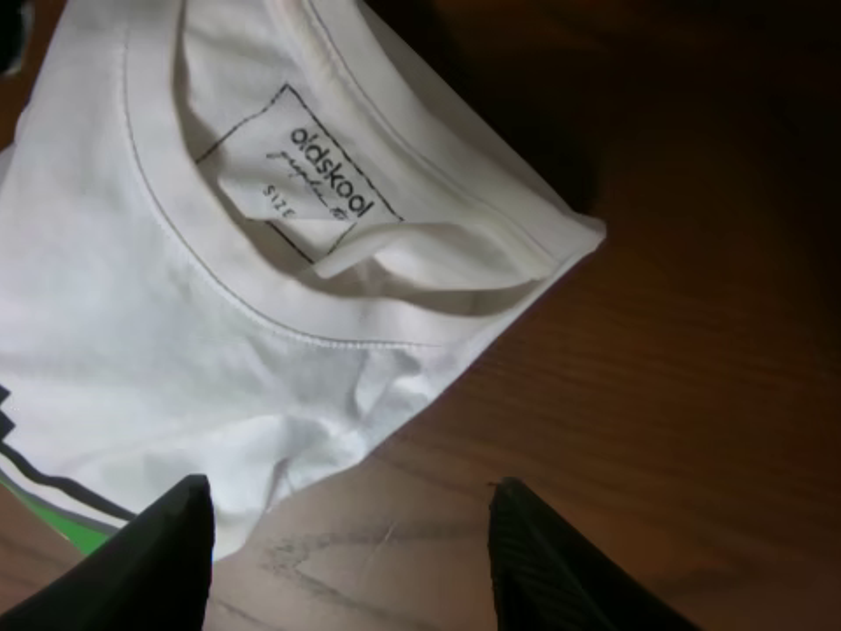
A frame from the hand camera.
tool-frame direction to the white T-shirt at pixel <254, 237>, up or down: up
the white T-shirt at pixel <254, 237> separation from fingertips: 9.1 centimetres
